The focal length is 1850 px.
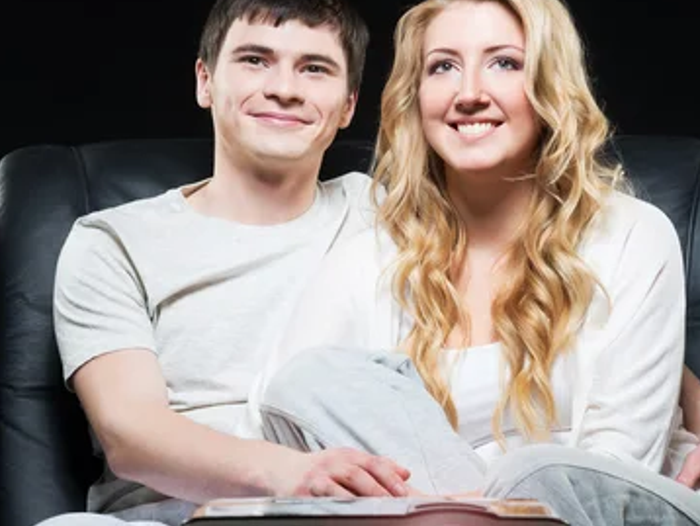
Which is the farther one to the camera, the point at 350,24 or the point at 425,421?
the point at 350,24

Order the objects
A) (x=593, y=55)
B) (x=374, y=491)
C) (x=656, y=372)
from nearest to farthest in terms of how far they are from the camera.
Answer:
(x=374, y=491), (x=656, y=372), (x=593, y=55)

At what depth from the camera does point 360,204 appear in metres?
2.96

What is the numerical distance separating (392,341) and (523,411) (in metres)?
0.25

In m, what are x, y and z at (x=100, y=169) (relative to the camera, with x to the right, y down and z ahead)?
(-0.43, -0.16, 3.18)

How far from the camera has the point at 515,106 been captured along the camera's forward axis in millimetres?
2694

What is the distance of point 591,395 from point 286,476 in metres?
0.46

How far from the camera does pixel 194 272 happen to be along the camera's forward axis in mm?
2809

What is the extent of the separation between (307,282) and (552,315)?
0.40m

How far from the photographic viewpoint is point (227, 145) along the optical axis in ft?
9.46

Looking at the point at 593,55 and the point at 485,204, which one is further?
the point at 593,55

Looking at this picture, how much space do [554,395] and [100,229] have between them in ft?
2.49

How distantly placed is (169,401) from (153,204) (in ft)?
1.14

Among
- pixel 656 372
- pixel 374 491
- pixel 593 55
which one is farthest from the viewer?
pixel 593 55

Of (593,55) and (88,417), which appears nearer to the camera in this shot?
(88,417)

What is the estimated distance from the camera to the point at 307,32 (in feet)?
9.37

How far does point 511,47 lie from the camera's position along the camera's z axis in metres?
2.71

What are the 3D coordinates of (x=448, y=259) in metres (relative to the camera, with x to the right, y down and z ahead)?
(0.15, -0.01, 2.76)

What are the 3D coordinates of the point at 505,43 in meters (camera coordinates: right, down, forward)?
(0.23, -0.32, 2.71)

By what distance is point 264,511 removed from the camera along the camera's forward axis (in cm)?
154

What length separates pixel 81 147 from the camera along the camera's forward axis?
3238 millimetres

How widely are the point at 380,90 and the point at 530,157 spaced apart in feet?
3.38

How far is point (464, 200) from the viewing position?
2824 millimetres
